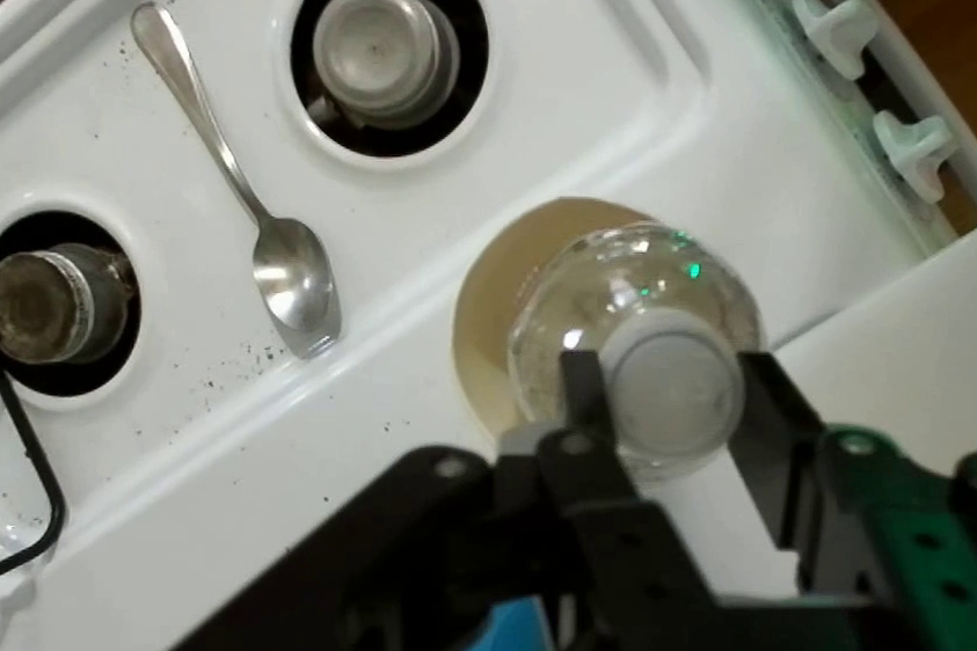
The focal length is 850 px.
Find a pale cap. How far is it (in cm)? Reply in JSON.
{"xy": [673, 383], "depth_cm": 15.9}
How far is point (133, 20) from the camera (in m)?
0.439
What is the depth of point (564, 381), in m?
0.153
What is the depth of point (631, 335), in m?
0.160
